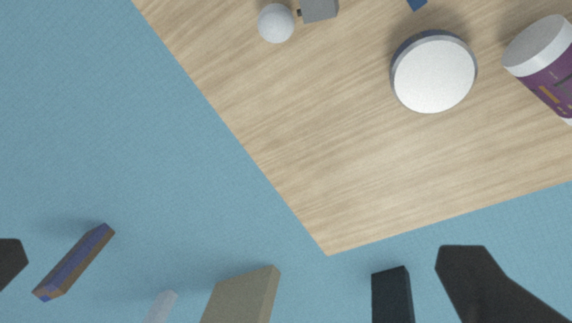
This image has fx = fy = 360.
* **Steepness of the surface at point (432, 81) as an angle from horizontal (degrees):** 0
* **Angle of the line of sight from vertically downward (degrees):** 34
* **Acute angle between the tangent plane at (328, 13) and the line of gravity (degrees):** 90
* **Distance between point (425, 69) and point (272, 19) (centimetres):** 16.4
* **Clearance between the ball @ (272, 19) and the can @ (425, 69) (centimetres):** 11.1
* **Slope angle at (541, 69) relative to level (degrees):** 23
